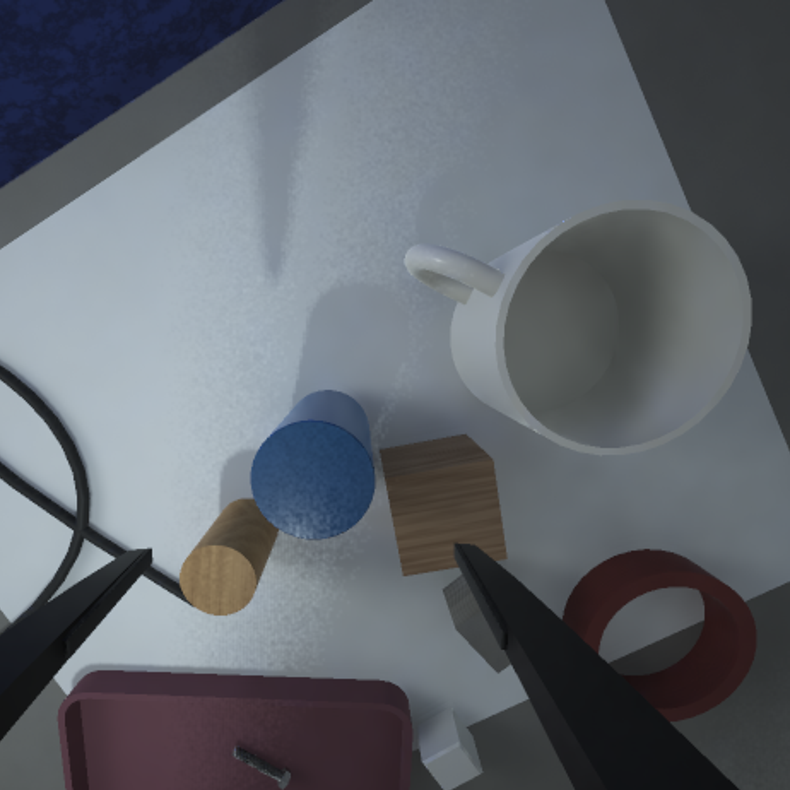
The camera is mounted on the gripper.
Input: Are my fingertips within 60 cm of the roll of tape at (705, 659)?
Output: Yes.
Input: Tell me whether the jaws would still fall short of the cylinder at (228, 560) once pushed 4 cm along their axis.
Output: Yes.
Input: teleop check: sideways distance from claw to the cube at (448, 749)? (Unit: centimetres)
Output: The horizontal offset in the image from the tool tip to the cube at (448, 749) is 7.2 cm right.
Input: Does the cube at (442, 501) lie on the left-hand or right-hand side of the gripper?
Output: To bring the tool in line with the cube at (442, 501), nudge it right.
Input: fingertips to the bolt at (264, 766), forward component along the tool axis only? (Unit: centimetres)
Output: Along the tool axis, the bolt at (264, 766) sits beyond the tool tip by 12.2 cm.
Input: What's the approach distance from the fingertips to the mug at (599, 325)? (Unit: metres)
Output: The along-axis distance from the fingertips to the mug at (599, 325) works out to 0.117 m.
